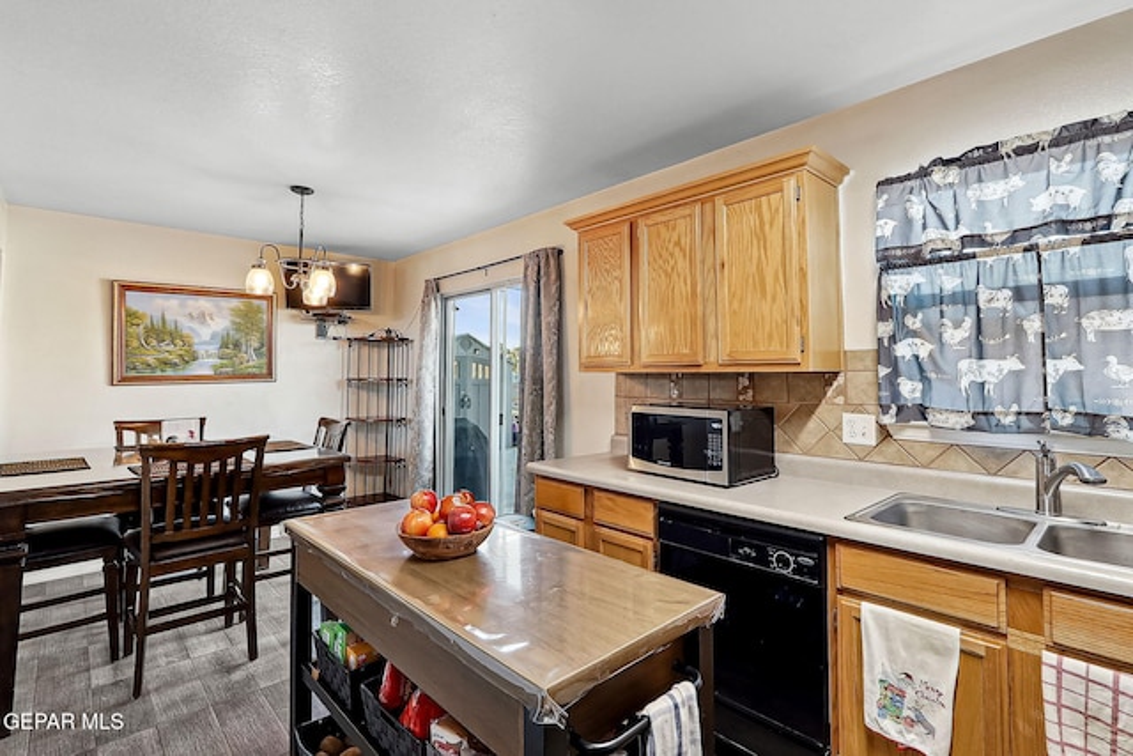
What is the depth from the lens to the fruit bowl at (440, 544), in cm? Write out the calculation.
Opposite edges: (399, 538), (493, 530)
Physical span across the line of sight ≈ 24.5 cm
Span in the image = √((493 − 399)² + (538 − 530)²) = 94 px
Focal length ≈ 550 px
Depth = focal length × physical span / span in the image = 550 × 24.5 / 94 = 143.4 cm
